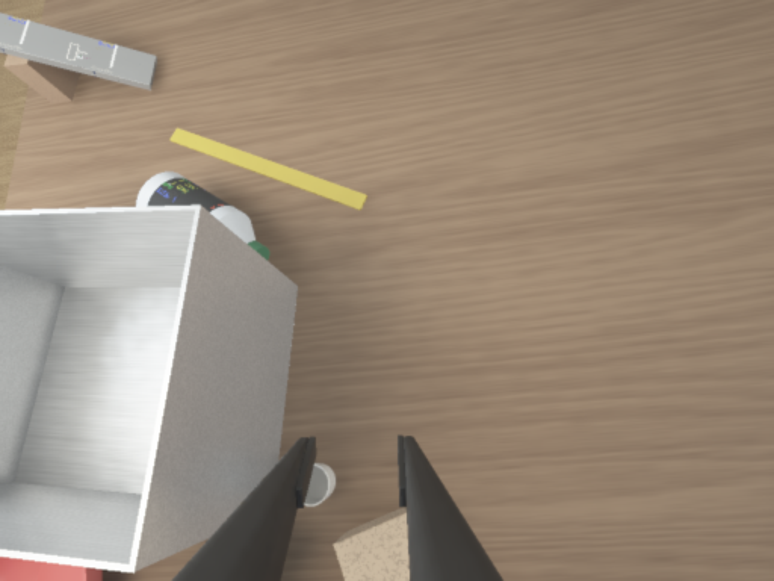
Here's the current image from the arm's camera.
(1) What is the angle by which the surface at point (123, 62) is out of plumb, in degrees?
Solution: 60
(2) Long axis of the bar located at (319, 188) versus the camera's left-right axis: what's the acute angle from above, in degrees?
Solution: 25
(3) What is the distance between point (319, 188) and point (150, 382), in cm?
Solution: 27
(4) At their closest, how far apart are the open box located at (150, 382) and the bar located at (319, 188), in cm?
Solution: 10
